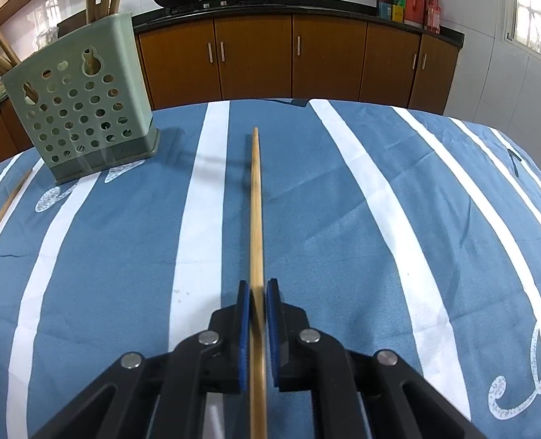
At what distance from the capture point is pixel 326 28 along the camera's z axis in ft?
3.258

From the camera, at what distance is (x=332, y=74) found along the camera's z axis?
119.4 centimetres

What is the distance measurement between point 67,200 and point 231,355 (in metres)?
0.225

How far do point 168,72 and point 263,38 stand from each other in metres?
0.513

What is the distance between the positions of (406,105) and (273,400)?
1774 mm

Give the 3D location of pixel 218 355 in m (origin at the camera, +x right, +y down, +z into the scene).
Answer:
(-0.016, 0.042, 0.067)

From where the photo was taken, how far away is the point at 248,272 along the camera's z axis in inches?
5.47

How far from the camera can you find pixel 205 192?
184mm

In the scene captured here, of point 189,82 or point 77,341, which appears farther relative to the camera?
point 189,82

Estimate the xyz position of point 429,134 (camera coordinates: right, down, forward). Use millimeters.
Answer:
(212, -114, 271)

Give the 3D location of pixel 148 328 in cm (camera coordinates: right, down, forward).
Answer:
(-6.5, 5.8, 11.4)

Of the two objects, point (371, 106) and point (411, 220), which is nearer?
point (411, 220)

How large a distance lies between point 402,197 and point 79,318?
0.811ft

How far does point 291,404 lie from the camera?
0.298ft

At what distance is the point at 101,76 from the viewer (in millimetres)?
146

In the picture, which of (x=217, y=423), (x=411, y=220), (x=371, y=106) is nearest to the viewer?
(x=217, y=423)

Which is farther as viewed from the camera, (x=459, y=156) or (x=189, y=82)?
(x=189, y=82)

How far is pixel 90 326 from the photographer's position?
109 mm

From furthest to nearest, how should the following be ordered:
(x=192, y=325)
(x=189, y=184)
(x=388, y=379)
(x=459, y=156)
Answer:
(x=459, y=156), (x=189, y=184), (x=192, y=325), (x=388, y=379)

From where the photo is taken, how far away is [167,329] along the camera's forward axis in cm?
11.5

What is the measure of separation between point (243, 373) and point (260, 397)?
4.1 cm

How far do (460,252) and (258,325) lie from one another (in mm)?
154

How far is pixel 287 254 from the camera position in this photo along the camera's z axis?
0.147 metres
